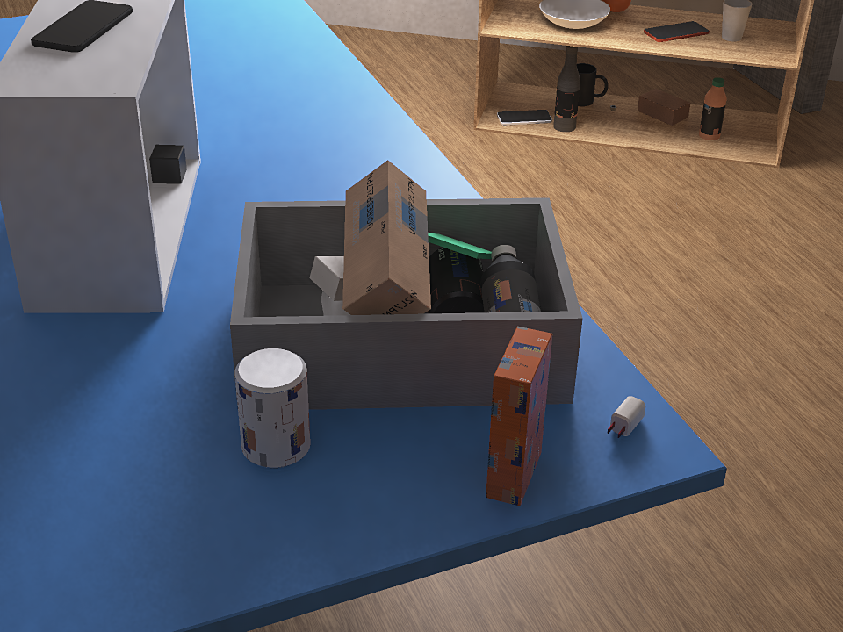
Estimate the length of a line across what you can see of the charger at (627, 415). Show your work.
Real size ~ 4.5 cm
Endpoints: (615, 431), (640, 400)
Size in the image = sqrt((640 - 615)**2 + (431 - 400)**2) = 40 px
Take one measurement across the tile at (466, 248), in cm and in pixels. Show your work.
Real size ~ 8.1 cm
Endpoints: (428, 236), (491, 257)
Size in the image = sqrt((491 - 428)**2 + (257 - 236)**2) = 66 px
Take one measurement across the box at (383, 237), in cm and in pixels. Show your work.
Real size ~ 9.6 cm
Endpoints: (344, 237), (428, 237)
Size in the image = 428 - 344 = 84 px
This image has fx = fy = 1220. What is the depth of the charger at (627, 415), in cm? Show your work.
Distance from the camera = focal length * real size / size in the image = 1220 * 4.5 / 40 = 137.2 cm
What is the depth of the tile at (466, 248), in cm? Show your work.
Distance from the camera = focal length * real size / size in the image = 1220 * 8.1 / 66 = 149.7 cm
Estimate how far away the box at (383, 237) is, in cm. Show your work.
Distance from the camera = focal length * real size / size in the image = 1220 * 9.6 / 84 = 139.4 cm
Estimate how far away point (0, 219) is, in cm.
170.4
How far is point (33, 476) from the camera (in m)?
1.29
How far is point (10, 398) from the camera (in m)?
1.39
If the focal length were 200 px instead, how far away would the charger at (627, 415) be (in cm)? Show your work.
Distance from the camera = focal length * real size / size in the image = 200 * 4.5 / 40 = 22.5 cm
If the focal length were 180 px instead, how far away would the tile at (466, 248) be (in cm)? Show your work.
Distance from the camera = focal length * real size / size in the image = 180 * 8.1 / 66 = 22.1 cm
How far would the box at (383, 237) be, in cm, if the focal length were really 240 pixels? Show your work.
Distance from the camera = focal length * real size / size in the image = 240 * 9.6 / 84 = 27.4 cm
